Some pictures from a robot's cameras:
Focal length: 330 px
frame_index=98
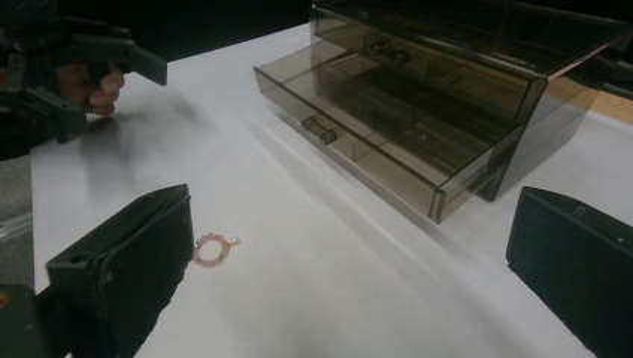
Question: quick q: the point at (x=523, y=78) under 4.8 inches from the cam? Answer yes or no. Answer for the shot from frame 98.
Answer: No.

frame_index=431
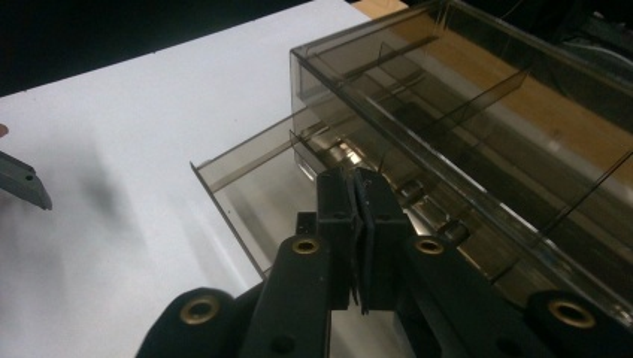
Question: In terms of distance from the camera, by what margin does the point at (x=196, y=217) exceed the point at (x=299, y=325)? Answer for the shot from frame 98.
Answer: My estimate is 2.6 inches.

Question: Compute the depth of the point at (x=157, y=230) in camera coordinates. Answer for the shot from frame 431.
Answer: That's 9.0 inches.

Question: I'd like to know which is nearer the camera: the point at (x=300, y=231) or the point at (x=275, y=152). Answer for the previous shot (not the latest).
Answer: The point at (x=300, y=231).

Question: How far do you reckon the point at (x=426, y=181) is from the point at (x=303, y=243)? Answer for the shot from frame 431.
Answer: Straight line: 3.4 inches.

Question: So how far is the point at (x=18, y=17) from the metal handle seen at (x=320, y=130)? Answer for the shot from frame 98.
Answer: Roughly 9.9 inches.

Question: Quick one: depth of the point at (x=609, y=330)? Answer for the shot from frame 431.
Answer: The camera is 2.1 inches from the point at (x=609, y=330).

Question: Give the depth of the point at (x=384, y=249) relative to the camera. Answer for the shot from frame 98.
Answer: 9.0 inches, roughly.

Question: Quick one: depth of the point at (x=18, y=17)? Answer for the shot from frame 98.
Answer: 9.9 inches from the camera.

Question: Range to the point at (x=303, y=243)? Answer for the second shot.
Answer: Depth: 2.9 inches.

